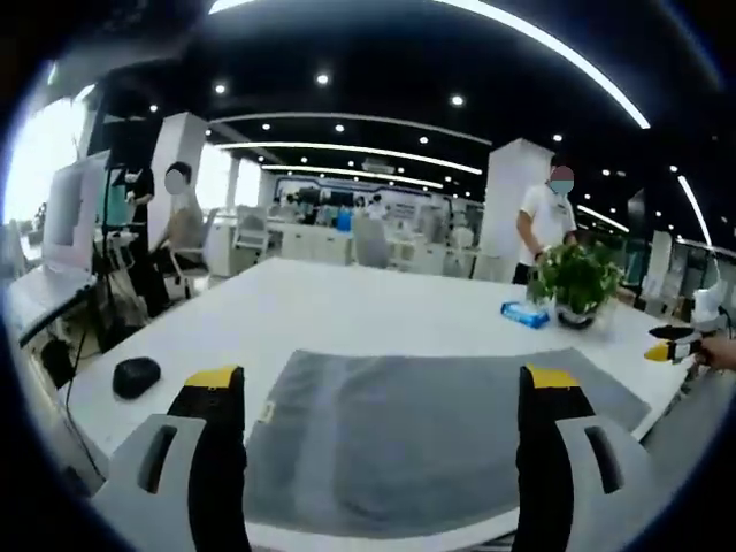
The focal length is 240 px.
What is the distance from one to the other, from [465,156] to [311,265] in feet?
16.50

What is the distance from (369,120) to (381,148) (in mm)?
1303

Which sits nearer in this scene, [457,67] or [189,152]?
[457,67]

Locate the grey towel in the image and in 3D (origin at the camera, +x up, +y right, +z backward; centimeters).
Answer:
[426, 431], at (-21.8, 6.5, -26.6)

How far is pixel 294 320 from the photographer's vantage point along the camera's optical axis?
55.2 centimetres

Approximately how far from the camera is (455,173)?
17.463 feet

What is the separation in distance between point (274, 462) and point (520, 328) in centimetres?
72.9

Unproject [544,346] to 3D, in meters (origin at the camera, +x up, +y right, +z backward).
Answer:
(-0.216, 0.457, -0.526)

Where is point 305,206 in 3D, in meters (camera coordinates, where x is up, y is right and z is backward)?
(1.375, -1.611, -5.213)

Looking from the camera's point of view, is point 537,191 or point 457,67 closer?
point 537,191

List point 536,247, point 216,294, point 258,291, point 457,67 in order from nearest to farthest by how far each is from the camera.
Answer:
point 216,294 → point 258,291 → point 536,247 → point 457,67

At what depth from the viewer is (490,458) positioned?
21.0 cm

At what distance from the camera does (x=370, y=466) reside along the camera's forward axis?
0.20 metres

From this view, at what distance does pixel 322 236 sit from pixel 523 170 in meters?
3.10

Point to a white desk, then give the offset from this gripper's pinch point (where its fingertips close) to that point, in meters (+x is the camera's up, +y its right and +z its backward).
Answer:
[345,316], offset (-0.076, -0.078, -0.492)

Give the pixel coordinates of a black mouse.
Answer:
(136, 376)

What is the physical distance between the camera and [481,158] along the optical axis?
475.5 cm

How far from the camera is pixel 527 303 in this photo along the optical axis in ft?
3.10

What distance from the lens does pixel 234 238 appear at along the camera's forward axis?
2599 millimetres

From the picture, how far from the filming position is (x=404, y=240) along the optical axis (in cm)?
319.5
